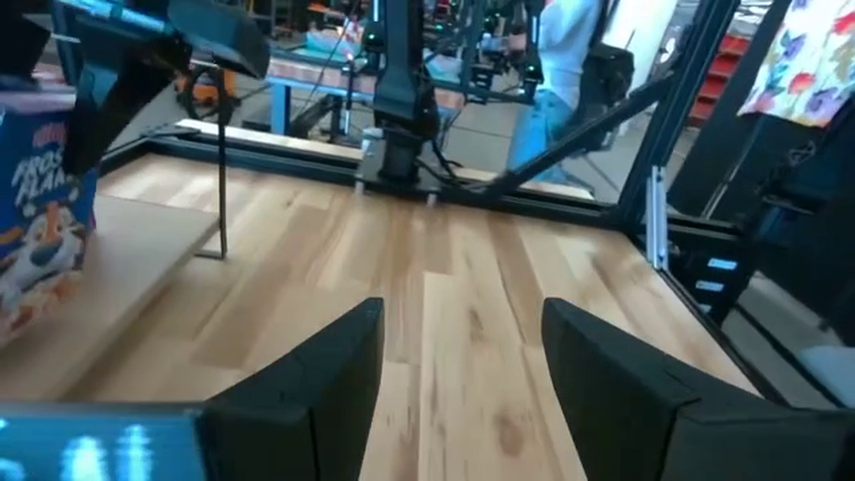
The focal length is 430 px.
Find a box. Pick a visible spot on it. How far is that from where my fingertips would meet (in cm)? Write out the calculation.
Where the fingertips would meet: at (470, 320), depth ≈ 11.0 cm
Box: at (46, 198), depth ≈ 22.0 cm
Forward = object depth - fingertip depth = 22.0 - 11.0 = 11.0 cm
Right of the fingertips ≈ -20.8 cm
Down from the fingertips ≈ -4.3 cm
Distance = sqrt(forward^2 + right^2 + down^2) = sqrt(11.0^2 + (-20.8)^2 + (-4.3)^2) = 23.9 cm
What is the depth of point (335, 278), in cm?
43.5
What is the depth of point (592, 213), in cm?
68.1
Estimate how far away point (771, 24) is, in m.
2.88
